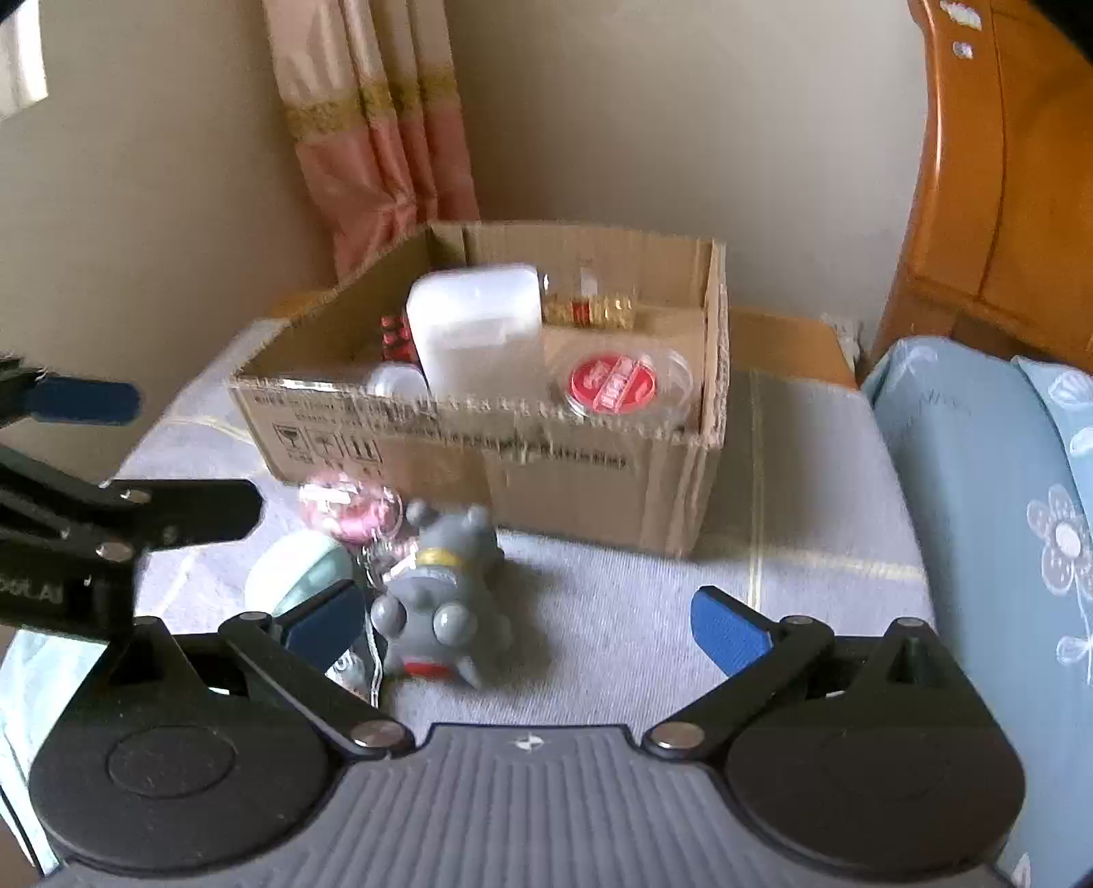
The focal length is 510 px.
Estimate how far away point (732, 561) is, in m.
0.235
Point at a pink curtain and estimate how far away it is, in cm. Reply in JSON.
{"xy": [383, 137], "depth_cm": 54.4}
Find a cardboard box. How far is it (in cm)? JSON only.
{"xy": [561, 472], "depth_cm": 21.3}
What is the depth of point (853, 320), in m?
0.771
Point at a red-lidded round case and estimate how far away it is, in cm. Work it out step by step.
Position in the image: (612, 384)
Endpoints: (554, 369), (693, 388)
Size in the image = √((693 - 554)² + (388 - 369)²) = 140 px
Actual size ≈ 7.1 cm
Distance = focal length × actual size / size in the image = 510 × 7.1 / 140 = 25.9 cm
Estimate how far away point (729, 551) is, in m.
0.240
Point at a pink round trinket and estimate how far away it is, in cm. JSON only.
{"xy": [349, 509], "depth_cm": 25.0}
